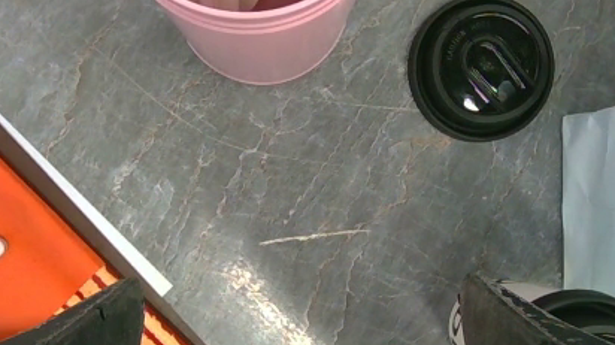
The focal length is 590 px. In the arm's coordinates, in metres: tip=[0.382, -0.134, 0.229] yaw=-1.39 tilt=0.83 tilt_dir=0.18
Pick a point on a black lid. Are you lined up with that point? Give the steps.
Black lid: pixel (482, 56)
Where the gripper would land if it went straight down: (305, 227)
Error right in the image ~ 0.105 m
Error up in the image ~ 0.103 m
Image right, in the arm's axes = (cos(yaw), sin(yaw)) = (cos(-1.39), sin(-1.39)) = (0.180, -0.984)
Image up, in the arm's axes = (-sin(yaw), cos(yaw)) = (0.984, 0.180)
Move = error right * image right + error up * image up = 0.105 * (0.180, -0.984) + 0.103 * (0.984, 0.180) = (0.120, -0.085) m
Target = tip + move = (0.382, -0.134) + (0.120, -0.085) = (0.502, -0.219) m
Distance to move = sqrt(0.120**2 + (-0.085)**2) = 0.147 m
Lined up (within 0.02 m)? 0.147 >= 0.02, so no
